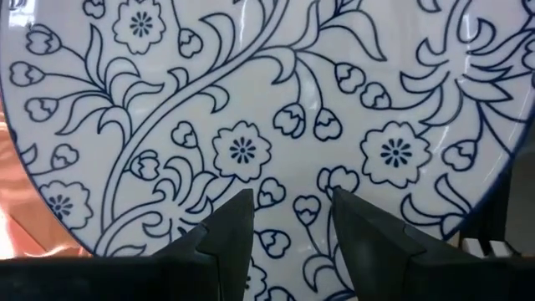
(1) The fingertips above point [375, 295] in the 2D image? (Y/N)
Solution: Y.
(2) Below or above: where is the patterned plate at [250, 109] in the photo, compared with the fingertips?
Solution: Above.
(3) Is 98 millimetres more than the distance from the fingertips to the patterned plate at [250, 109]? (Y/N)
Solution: Y.
